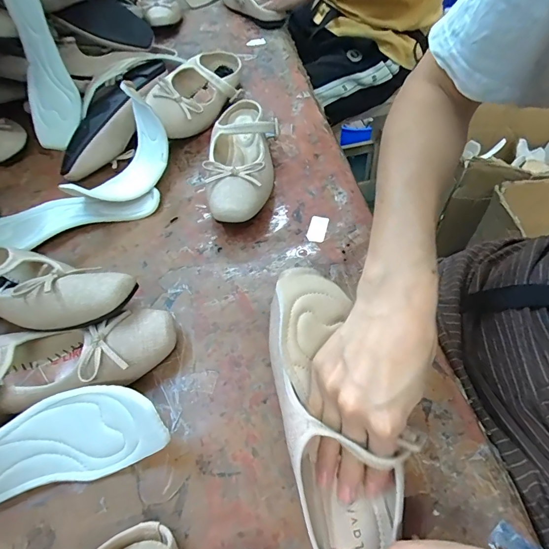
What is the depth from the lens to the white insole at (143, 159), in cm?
46.5
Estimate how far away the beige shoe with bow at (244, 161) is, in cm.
49.4
